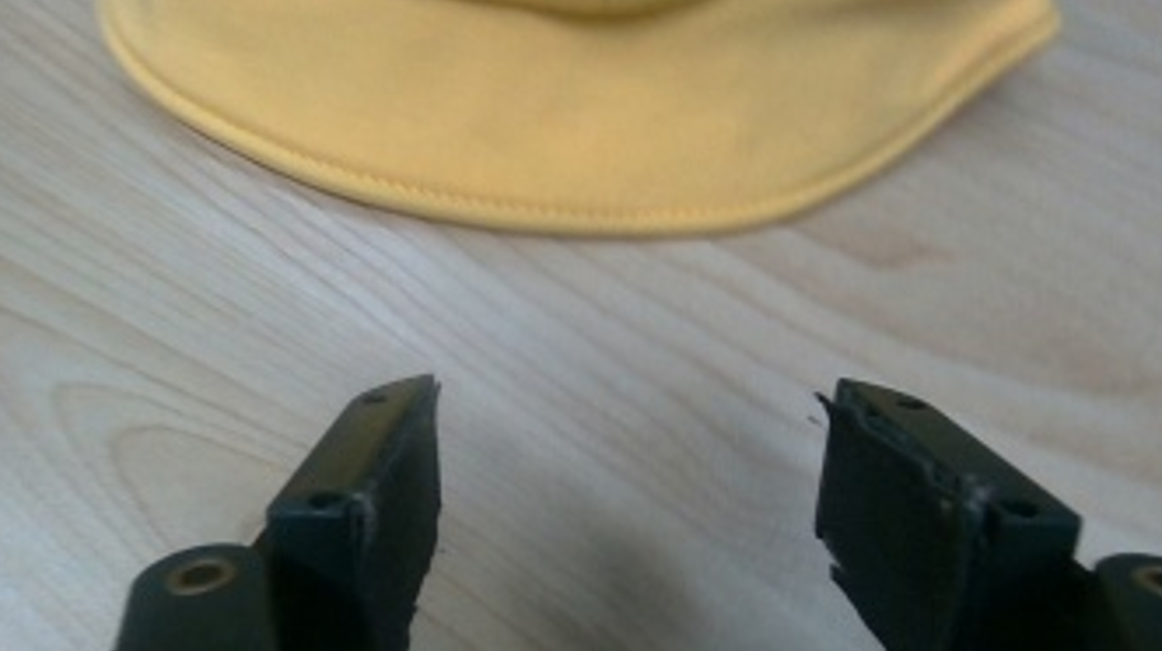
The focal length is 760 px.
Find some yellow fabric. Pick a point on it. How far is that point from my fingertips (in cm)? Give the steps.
Where the fingertips would meet: pixel (615, 446), depth ≈ 11.2 cm
Yellow fabric: pixel (684, 117), depth ≈ 15.4 cm
Forward = object depth - fingertip depth = 15.4 - 11.2 = 4.2 cm
Right of the fingertips ≈ 1.7 cm
Down from the fingertips ≈ -6.4 cm
Total distance = √(forward² + right² + down²) = √(4.2² + 1.7² + (-6.4)²) = 7.8 cm
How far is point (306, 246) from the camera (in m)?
0.15
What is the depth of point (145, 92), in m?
0.16
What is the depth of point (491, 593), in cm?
12.9
